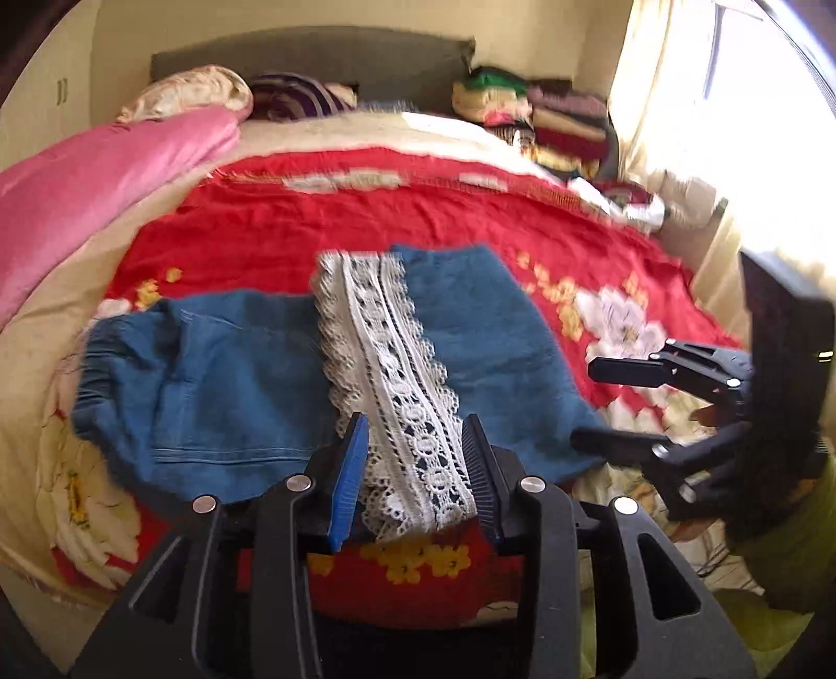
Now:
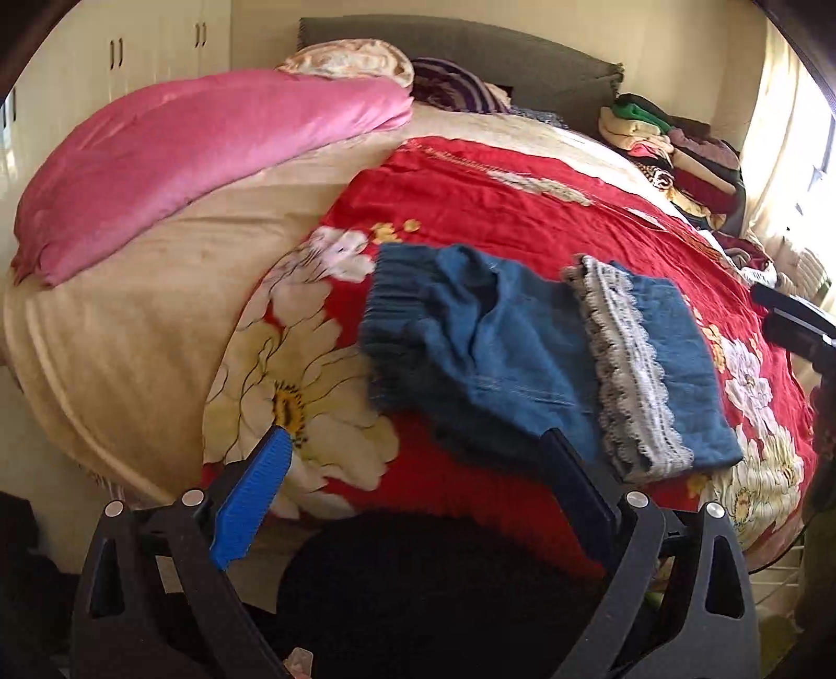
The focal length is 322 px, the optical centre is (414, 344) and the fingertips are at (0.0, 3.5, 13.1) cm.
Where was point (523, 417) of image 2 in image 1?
[195, 489]
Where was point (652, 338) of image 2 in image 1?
[433, 331]
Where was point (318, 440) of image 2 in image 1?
[92, 520]
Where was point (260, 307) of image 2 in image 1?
[52, 403]
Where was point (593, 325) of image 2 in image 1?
[326, 340]
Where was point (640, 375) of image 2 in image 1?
[389, 393]
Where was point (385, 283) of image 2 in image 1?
[87, 368]
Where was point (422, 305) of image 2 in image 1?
[108, 385]
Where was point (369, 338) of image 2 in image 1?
[76, 429]
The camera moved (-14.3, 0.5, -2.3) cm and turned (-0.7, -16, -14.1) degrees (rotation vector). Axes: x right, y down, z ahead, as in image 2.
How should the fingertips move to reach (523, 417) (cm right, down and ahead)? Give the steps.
In image 1: (195, 489)
Lens distortion: too large to triangulate
Depth: about 17.3 cm
Right of the camera: about 6.2 cm
Down from the camera: about 4.1 cm
From the fingertips = (right, down, depth) - fingertips = (6.2, 4.1, 17.3) - (0.0, 3.5, 13.1) = (6.2, 0.6, 4.2) cm
Between the fingers? no
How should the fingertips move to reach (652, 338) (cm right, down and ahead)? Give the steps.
In image 1: (433, 331)
Lens distortion: too large to triangulate
Depth: about 23.6 cm
Right of the camera: about 21.8 cm
Down from the camera: about -0.5 cm
From the fingertips = (right, down, depth) - fingertips = (21.8, -0.5, 23.6) - (0.0, 3.5, 13.1) = (21.8, -4.0, 10.5) cm
Between the fingers? no
